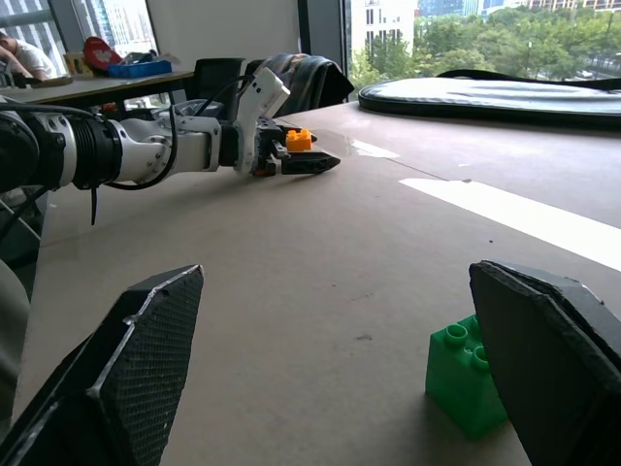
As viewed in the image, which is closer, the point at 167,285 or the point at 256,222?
the point at 167,285

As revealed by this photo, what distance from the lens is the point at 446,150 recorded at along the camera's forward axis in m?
0.51

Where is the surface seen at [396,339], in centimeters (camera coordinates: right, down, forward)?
(5.4, 6.3, 22.5)

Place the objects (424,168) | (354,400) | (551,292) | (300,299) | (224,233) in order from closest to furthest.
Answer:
(551,292) → (354,400) → (300,299) → (224,233) → (424,168)

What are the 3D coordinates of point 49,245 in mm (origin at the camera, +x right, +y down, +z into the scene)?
(-257, 12, 382)

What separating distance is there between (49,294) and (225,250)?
0.14 metres

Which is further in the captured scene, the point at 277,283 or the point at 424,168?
the point at 424,168

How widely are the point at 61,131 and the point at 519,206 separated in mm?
410

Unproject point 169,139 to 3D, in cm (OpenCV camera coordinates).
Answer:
(-14.0, -9.7, 39.6)

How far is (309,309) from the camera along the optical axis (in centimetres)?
25.6

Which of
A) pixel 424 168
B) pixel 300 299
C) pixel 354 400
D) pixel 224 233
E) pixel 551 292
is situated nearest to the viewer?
pixel 551 292

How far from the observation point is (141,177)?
0.39 meters

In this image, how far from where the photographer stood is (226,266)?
1.019ft

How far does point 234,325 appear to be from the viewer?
0.25 metres

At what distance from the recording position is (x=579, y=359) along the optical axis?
0.06m

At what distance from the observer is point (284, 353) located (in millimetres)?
223

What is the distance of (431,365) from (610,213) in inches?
10.28

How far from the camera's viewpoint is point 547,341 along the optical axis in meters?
0.07

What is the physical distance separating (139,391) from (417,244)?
276mm

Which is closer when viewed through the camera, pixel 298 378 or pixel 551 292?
pixel 551 292

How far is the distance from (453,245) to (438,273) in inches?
1.67

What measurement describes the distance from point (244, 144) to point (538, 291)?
400 millimetres

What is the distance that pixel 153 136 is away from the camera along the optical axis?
0.39 m
